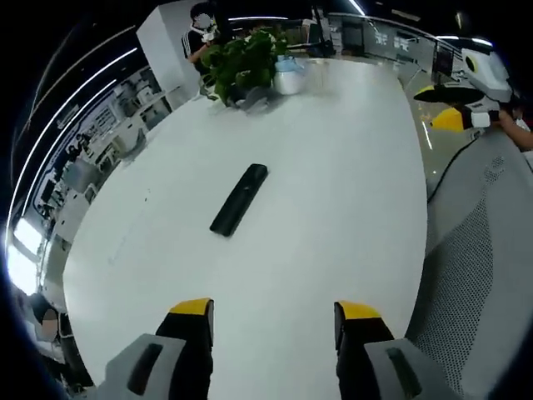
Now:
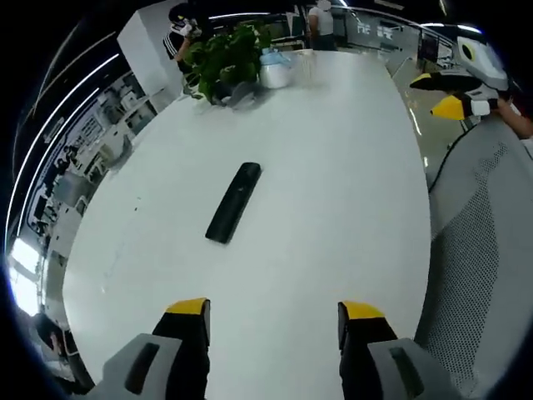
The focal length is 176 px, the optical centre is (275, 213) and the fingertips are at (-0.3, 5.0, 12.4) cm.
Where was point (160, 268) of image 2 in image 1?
[164, 259]
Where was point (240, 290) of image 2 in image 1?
[239, 284]
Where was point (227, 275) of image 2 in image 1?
[228, 268]
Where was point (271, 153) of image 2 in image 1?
[278, 156]
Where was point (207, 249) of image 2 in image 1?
[211, 242]
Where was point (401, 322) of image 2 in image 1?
[396, 323]
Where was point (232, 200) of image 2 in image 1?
[238, 198]
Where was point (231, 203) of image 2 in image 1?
[236, 201]
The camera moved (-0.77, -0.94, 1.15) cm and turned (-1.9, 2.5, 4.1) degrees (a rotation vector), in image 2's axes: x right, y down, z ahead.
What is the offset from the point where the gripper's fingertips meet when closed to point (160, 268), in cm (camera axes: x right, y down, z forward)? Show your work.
Match in image 1: (164, 259)
Lens distortion: too large to triangulate
Depth by eye ≈ 25.1 cm
Right of the camera ≈ -20.3 cm
Down from the camera ≈ 9.8 cm
Offset = (right, down, depth) - fingertips = (-20.3, 9.8, 25.1) - (-0.3, 5.0, 12.4) = (-20.0, 4.8, 12.7) cm
Is that point where the fingertips would close? no
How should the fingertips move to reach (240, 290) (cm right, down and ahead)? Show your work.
Match in image 1: (239, 284)
Lens distortion: too large to triangulate
Depth by eye ≈ 21.4 cm
Right of the camera ≈ -4.6 cm
Down from the camera ≈ 10.2 cm
Offset = (right, down, depth) - fingertips = (-4.6, 10.2, 21.4) - (-0.3, 5.0, 12.4) = (-4.3, 5.2, 9.0) cm
Is that point where the fingertips would close? no
